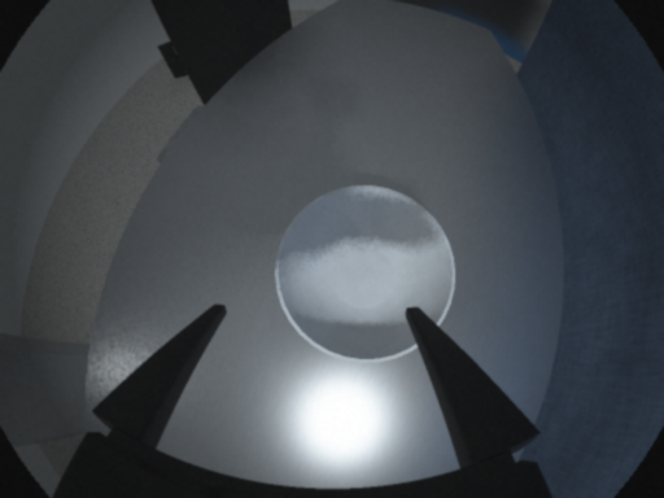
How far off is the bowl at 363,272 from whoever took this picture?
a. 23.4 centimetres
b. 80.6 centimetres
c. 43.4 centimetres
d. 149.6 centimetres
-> a
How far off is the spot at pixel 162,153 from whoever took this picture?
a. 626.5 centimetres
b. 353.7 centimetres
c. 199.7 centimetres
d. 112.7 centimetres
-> d
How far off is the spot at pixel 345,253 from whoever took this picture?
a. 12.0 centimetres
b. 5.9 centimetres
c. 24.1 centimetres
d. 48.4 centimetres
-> c
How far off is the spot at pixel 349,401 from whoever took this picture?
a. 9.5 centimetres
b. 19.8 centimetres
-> b
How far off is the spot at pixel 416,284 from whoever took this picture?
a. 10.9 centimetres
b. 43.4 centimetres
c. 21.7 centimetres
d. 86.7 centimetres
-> c
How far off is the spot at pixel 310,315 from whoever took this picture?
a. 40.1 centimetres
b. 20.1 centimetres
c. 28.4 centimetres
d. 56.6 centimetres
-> b
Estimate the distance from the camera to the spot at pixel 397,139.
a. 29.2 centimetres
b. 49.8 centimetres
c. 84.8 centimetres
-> a
